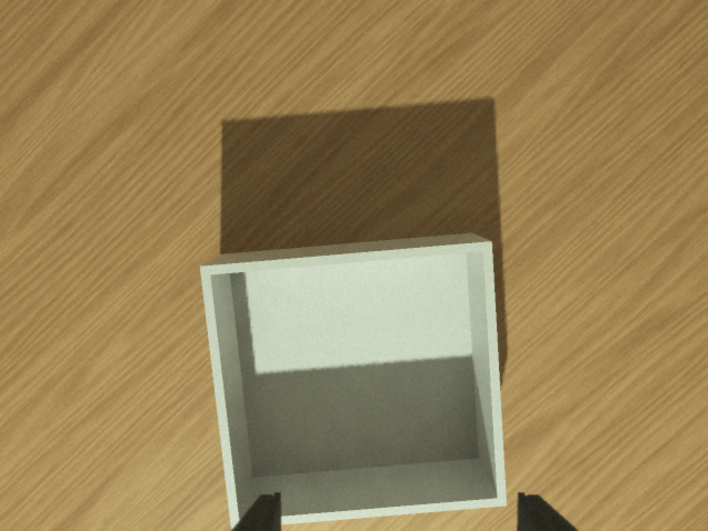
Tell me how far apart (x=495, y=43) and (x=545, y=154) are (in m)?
0.081

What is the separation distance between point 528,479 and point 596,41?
30.7 centimetres

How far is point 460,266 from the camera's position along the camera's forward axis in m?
0.434

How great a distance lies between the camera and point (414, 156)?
0.427m

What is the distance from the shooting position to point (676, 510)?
46.3 centimetres

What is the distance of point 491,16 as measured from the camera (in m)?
0.415

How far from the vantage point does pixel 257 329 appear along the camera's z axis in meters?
0.439

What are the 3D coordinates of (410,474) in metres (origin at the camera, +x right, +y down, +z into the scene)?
(0.039, 0.144, 0.438)

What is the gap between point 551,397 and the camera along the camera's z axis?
45.1cm

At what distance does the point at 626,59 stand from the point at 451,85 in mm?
117

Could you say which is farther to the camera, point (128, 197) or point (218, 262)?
point (128, 197)

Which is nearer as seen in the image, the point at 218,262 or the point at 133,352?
the point at 218,262

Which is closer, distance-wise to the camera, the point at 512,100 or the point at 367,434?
the point at 512,100

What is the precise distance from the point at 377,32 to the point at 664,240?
9.48 inches

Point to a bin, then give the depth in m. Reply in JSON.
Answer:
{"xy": [357, 377], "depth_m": 0.444}

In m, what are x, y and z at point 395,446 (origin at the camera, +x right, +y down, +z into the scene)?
(0.030, 0.129, 0.451)

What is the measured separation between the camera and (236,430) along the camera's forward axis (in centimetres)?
41.1

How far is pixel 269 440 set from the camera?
450mm
